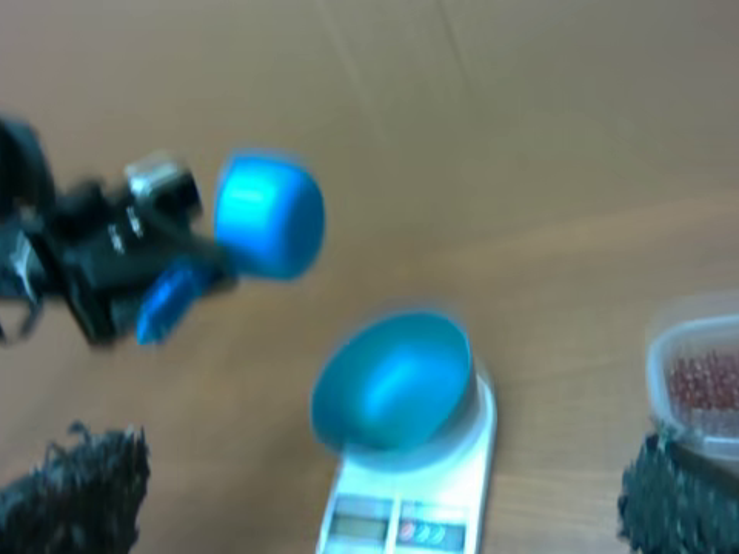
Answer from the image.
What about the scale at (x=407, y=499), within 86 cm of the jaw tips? yes
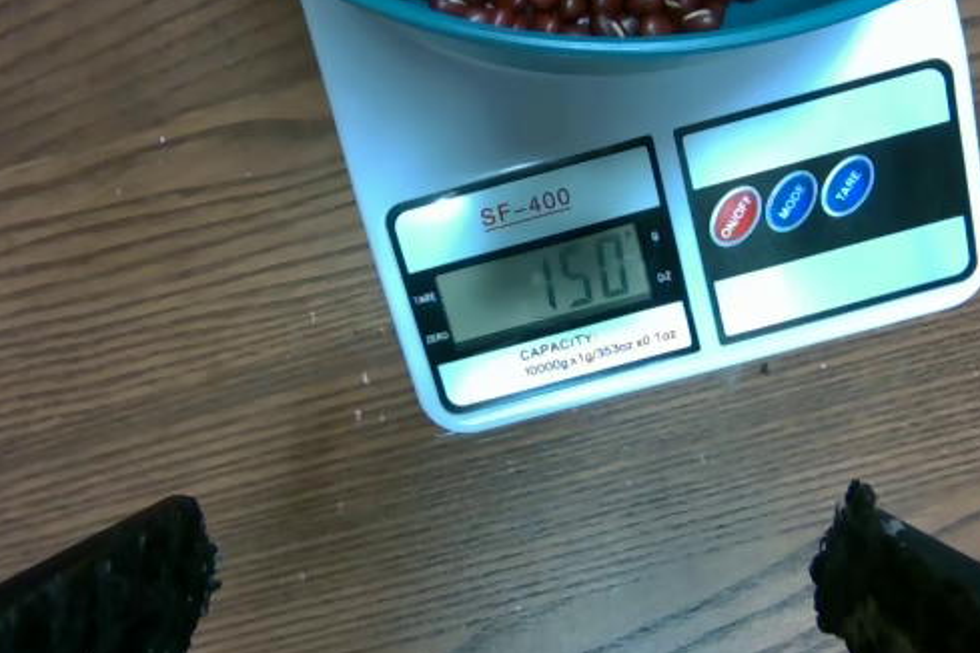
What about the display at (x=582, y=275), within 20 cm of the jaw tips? yes
